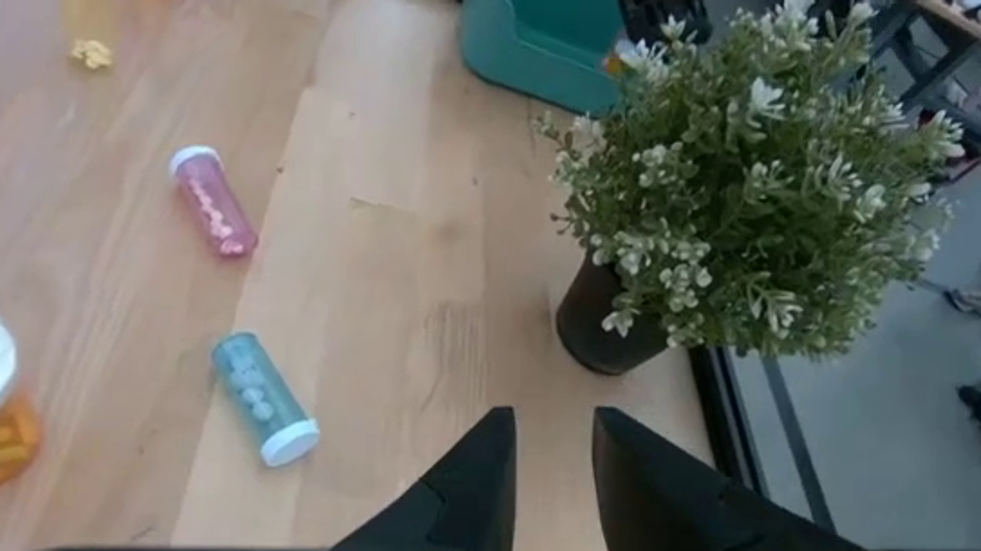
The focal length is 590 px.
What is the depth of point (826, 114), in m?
0.234
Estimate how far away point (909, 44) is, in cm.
293.5
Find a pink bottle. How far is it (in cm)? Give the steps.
Position in the image: (194, 168)
Edge pixels: (186, 149), (240, 256)
Apparent size = √((240 - 186)² + (256 - 149)²) = 120 px
Real size ≈ 6.4 cm
Distance from the camera = focal length · real size / apparent size = 590 · 6.4 / 120 = 31.5 cm
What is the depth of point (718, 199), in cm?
25.8
